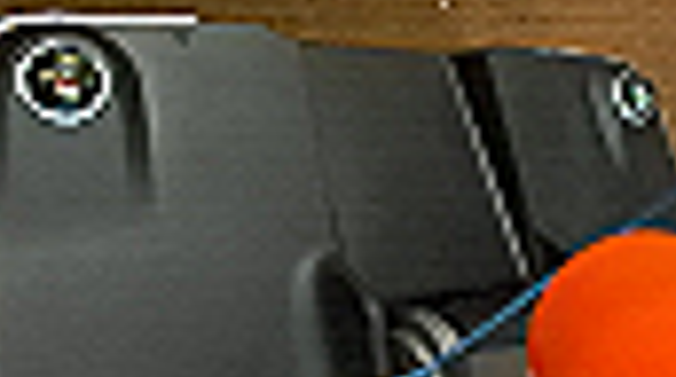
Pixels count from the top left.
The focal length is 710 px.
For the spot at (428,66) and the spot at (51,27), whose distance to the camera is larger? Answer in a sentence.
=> It would be the spot at (428,66).
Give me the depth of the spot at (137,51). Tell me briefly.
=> Approximately 0.526 m.
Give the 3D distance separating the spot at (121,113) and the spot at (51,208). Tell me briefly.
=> roughly 0.078 m
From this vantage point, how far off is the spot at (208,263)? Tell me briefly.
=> About 0.493 m.
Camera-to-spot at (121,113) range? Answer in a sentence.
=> I'd say 0.510 m.
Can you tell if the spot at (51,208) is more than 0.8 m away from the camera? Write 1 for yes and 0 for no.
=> 0
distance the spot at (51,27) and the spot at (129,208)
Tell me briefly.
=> approx 0.133 m
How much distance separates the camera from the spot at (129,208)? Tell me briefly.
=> About 0.490 m from the camera.
